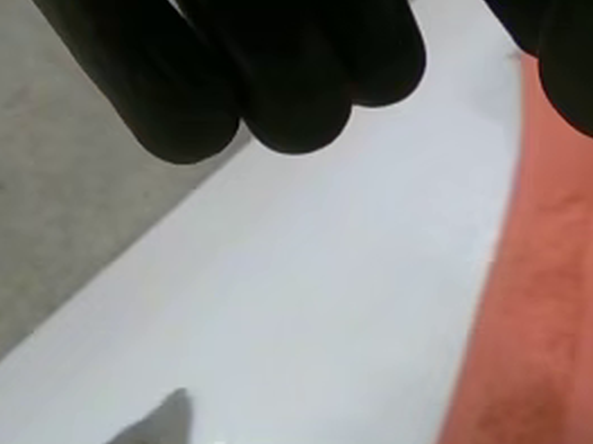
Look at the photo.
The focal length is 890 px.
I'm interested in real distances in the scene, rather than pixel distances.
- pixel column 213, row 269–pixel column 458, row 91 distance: 18.5 cm.
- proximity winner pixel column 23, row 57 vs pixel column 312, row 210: Pixel column 312, row 210.
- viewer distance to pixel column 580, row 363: 27.0 cm.
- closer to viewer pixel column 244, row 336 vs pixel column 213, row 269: Pixel column 244, row 336.
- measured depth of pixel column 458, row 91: 52.3 cm.
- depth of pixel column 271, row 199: 58.9 cm.
